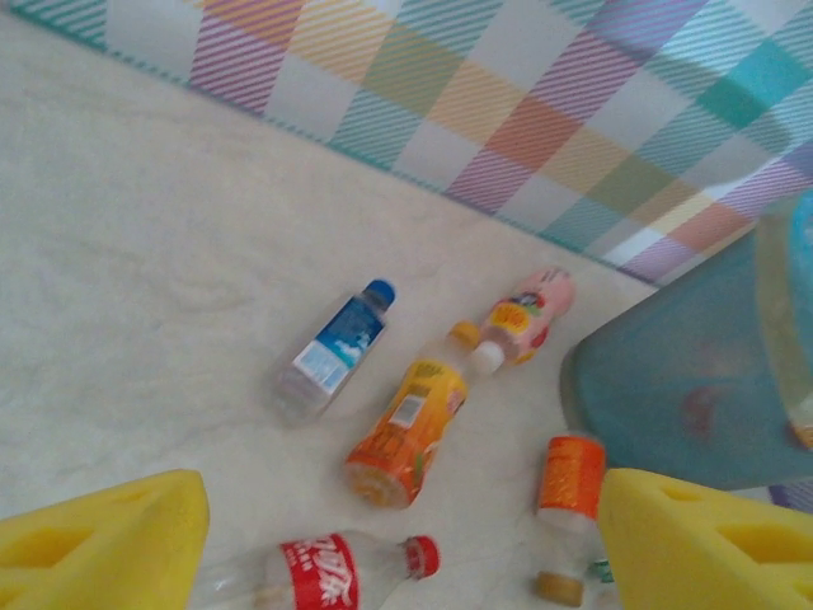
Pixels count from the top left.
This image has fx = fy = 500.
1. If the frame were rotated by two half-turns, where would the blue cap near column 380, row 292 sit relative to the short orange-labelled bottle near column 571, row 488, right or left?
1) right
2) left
2
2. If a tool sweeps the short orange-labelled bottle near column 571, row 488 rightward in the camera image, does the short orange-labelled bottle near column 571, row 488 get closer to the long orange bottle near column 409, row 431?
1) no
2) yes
1
